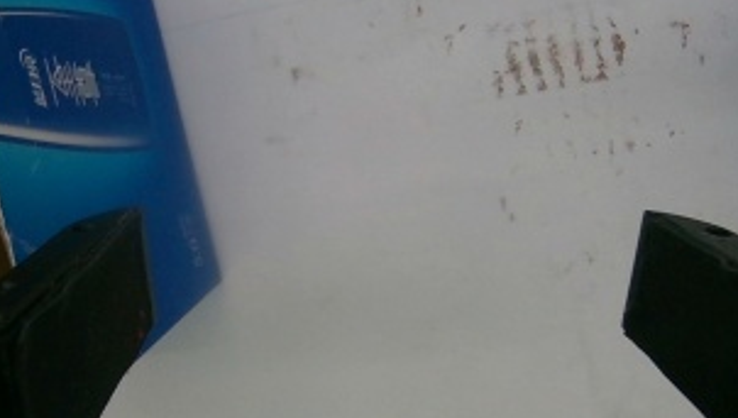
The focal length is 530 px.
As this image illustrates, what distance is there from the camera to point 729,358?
3.03 inches

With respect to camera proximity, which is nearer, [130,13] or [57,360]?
[57,360]

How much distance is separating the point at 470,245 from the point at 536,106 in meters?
0.089

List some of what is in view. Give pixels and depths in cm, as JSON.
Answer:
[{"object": "rust-coloured stain", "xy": [560, 57], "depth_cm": 30.0}]

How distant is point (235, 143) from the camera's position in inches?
12.58

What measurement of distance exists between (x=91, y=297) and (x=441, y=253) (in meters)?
0.269

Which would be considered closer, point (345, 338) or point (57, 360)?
point (57, 360)

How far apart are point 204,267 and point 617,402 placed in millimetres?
267

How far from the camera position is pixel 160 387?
1.173 ft

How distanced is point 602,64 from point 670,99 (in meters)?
0.042

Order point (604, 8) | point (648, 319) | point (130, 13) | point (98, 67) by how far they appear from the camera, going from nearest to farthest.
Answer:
point (648, 319)
point (98, 67)
point (130, 13)
point (604, 8)

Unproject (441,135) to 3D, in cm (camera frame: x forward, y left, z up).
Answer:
(31.3, -4.2, 4.3)

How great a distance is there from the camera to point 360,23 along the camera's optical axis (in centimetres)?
30.2

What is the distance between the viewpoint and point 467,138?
31.2 cm

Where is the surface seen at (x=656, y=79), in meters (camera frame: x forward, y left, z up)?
(0.300, -0.158, 0.072)

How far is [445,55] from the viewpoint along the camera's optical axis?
0.303 m

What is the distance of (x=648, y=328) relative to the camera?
94 mm

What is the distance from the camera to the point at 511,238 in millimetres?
323
